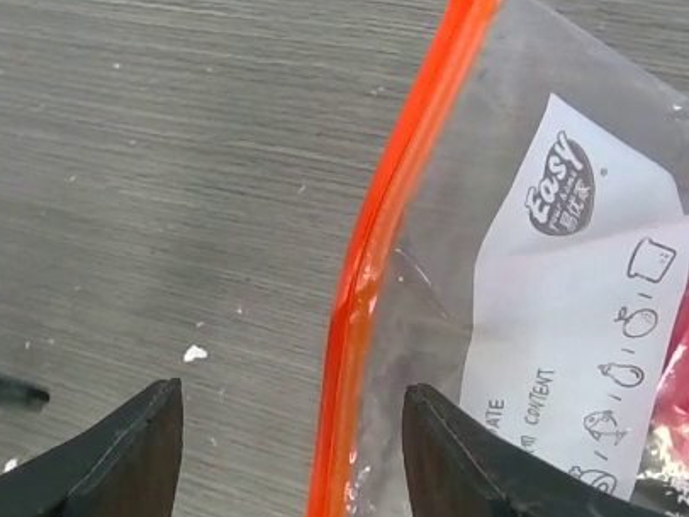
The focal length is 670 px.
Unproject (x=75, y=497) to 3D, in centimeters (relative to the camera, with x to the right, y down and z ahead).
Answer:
(-3.4, 3.0, 8.0)

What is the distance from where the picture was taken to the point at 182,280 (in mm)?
280

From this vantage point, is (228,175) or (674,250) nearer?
(674,250)

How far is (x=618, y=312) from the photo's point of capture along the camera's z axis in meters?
0.168

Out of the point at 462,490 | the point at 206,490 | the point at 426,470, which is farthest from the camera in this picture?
the point at 206,490

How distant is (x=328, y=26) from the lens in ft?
0.909

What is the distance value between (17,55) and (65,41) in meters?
0.025

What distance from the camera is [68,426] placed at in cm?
28.5

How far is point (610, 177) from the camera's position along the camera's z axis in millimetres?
189

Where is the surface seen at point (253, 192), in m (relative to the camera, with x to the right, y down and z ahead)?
(-0.038, -0.027, 0.277)

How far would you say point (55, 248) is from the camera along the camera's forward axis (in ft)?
0.963

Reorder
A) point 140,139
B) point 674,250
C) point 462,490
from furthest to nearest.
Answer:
point 140,139 > point 674,250 > point 462,490

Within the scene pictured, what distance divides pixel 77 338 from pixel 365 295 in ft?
0.566

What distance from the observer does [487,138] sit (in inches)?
7.18

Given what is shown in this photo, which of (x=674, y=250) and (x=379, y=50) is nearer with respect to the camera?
(x=674, y=250)

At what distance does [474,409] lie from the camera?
0.609 ft

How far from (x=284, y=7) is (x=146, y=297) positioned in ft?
0.438

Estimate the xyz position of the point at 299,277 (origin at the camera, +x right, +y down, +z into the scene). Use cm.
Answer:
(-1.8, 0.8, 27.0)

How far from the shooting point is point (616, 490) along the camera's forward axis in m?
0.187

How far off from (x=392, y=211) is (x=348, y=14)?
13.8cm

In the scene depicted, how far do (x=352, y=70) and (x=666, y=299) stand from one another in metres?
0.155

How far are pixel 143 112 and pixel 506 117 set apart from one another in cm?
17.0

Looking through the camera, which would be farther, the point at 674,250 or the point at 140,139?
the point at 140,139
